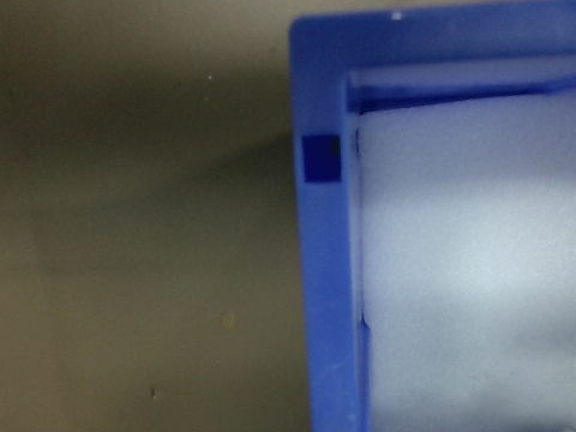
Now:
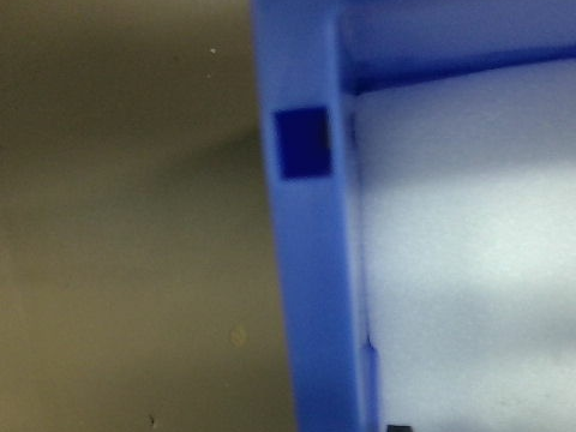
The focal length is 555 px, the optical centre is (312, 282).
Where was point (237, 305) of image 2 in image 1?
[227, 293]
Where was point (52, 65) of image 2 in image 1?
[74, 87]
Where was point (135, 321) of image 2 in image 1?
[139, 305]
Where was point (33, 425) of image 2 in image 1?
[49, 395]
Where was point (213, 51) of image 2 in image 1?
[209, 77]
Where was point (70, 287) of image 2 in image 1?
[84, 275]
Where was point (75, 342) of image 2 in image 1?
[87, 323]
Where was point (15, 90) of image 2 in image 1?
[42, 108]
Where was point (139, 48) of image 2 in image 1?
[149, 75]
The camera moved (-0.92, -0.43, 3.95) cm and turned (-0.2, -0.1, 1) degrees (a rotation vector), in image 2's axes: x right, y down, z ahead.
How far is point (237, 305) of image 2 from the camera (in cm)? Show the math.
Match in image 1: (227, 293)
Lens distortion: small
Corrected for the turn = (227, 293) rotated by (0.2, 0.1, -1) degrees = (228, 293)
Parallax in y = 293 - 305 = -12 px
Pixels from centre = 293 - 282 = 11 px
Depth = (focal length * move down - pixels from centre * move ahead) / parallax = (555 * (-0.43) - 11 * 3.95) / (-12) = (-238.65 - 43.45) / (-12) = -282.1 / (-12) = 23.5 cm
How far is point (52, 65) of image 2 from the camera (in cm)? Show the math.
Match in image 1: (74, 87)
Lens distortion: small
Corrected for the turn = (74, 87) rotated by (0.2, 0.1, -1) degrees = (71, 89)
Parallax in y = 89 - 65 = 24 px
Pixels from centre = 89 - 282 = -193 px
Depth = (focal length * move down - pixels from centre * move ahead) / parallax = (555 * (-0.43) - (-193) * 3.95) / 24 = (-238.65 - (-762.35)) / 24 = 523.7 / 24 = 21.8 cm
